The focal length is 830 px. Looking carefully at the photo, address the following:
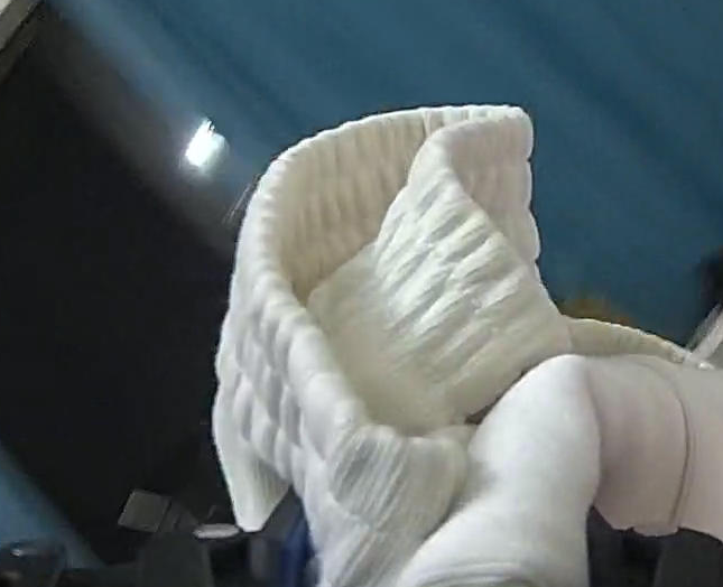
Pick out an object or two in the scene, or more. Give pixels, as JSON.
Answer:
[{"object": "dark window", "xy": [19, 227]}]

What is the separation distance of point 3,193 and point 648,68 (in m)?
1.625

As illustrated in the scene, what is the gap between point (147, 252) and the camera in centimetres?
200.0

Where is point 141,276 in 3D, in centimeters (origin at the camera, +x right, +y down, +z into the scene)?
(-53.8, -4.3, 200.2)

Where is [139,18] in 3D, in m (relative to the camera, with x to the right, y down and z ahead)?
(-0.508, -0.618, 1.776)

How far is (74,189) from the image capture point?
2.041 m

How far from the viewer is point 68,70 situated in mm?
2050

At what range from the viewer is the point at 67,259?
204.1 centimetres

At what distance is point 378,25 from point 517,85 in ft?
1.043

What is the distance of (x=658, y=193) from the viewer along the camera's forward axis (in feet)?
5.160

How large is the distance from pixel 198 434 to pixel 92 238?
55.7cm

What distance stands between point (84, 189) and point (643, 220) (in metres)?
1.344

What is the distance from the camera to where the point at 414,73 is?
1.673 metres

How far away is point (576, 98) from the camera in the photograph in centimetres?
160.7

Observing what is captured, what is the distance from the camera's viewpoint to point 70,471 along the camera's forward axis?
2.016 m
